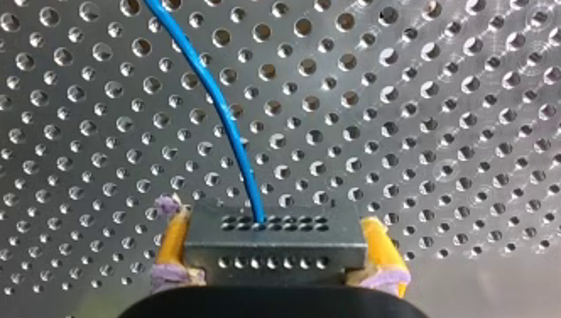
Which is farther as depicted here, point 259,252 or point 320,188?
point 320,188

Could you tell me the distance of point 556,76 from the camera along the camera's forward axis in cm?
25.8

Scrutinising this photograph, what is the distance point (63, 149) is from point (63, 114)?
0.021 m

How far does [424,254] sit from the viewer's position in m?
0.315

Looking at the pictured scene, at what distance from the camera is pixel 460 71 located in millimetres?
255

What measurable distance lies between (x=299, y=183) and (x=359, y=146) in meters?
0.041

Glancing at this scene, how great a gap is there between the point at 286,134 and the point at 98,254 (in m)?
0.144

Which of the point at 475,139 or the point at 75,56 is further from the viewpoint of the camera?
the point at 475,139

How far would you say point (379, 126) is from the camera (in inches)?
10.65

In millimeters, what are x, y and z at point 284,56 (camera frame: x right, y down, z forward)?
(2, -51, 251)

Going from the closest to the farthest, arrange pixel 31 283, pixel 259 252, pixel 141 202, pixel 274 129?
pixel 259 252 < pixel 274 129 < pixel 141 202 < pixel 31 283

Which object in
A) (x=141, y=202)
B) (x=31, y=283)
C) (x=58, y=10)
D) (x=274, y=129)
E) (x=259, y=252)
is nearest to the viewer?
(x=259, y=252)

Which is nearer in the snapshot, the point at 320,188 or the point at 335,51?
the point at 335,51

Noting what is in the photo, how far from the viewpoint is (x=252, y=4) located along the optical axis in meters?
0.238

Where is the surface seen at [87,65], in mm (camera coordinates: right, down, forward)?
(-97, -47, 254)

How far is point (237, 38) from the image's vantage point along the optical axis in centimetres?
24.6

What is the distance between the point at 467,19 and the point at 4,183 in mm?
263

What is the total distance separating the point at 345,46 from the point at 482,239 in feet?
0.488

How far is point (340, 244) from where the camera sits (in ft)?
0.389

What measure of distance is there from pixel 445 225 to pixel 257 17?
0.543 ft

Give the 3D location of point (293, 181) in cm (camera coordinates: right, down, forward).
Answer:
(0.7, 1.3, 28.8)

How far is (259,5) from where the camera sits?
0.239 metres

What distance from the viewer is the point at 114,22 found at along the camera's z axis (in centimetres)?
24.3
